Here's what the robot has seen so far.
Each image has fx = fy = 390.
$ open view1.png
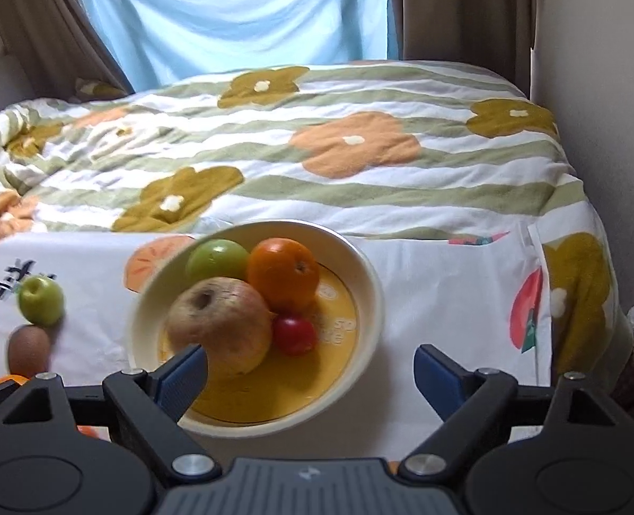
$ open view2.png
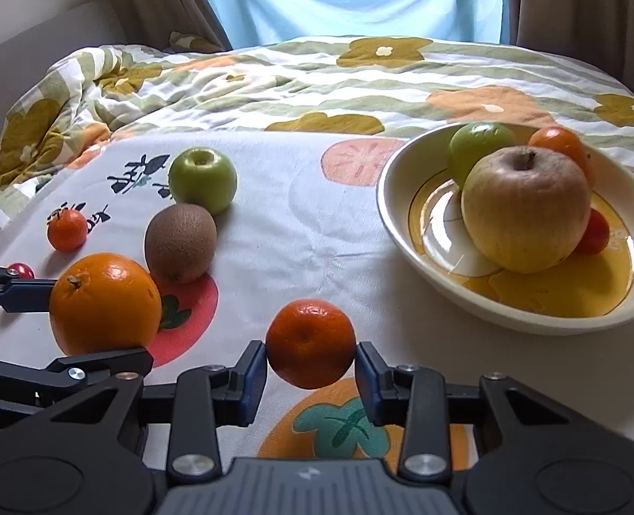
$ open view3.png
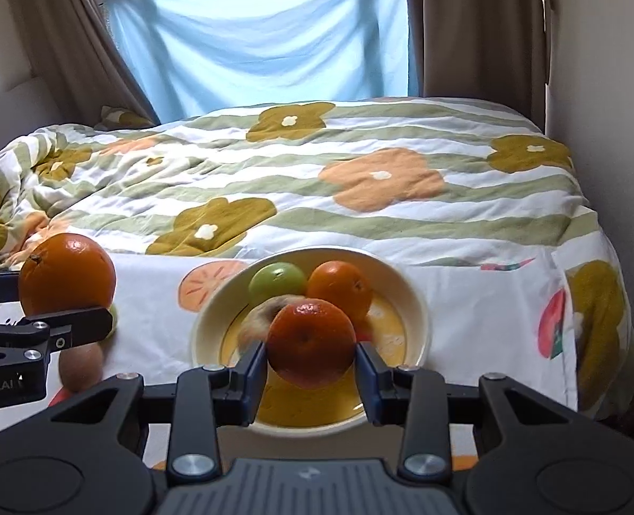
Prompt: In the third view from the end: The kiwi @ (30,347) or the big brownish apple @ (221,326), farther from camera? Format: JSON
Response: {"value": "kiwi"}

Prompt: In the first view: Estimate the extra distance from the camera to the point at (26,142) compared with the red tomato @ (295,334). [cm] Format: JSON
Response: {"value_cm": 83.0}

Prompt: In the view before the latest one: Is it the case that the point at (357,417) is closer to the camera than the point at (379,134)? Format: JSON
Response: {"value": true}

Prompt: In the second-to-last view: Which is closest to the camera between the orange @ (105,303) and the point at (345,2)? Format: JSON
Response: {"value": "orange @ (105,303)"}

